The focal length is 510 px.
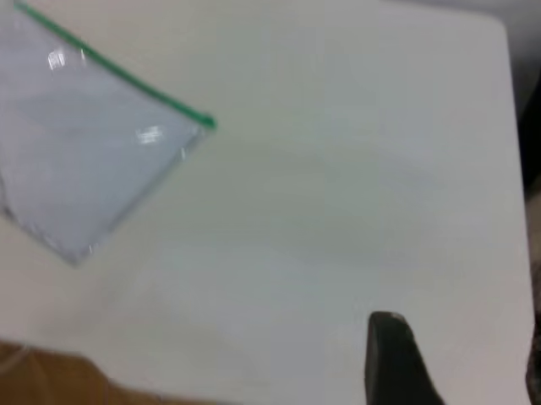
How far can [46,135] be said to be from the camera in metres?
0.61

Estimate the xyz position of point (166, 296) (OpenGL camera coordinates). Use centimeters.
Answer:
(-10.0, -9.1, -52.2)

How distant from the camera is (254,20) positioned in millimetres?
715

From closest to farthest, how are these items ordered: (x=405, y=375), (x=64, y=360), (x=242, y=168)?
(x=405, y=375) → (x=64, y=360) → (x=242, y=168)

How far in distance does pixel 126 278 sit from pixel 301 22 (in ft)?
1.40

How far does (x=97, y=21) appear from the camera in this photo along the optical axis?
0.69 meters

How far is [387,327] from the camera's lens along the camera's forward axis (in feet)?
0.37

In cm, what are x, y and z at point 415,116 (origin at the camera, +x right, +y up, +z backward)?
(18.8, 11.5, -64.9)

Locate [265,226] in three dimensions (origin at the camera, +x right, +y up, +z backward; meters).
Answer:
(0.000, -0.022, -0.565)

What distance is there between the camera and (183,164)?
59.8 cm

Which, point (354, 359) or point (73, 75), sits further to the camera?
point (73, 75)

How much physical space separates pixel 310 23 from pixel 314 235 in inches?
12.86

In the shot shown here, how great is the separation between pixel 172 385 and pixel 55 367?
0.11 meters

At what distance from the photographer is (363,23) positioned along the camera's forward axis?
72.3cm

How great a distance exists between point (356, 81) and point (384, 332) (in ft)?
1.97

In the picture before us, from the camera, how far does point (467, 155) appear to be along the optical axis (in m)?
0.62

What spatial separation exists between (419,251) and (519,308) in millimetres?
114

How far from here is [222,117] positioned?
633mm

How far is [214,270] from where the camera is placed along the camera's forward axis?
53.8 cm

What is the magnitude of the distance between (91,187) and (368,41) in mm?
414

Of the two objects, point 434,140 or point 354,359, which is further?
point 434,140

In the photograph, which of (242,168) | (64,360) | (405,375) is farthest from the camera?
(242,168)
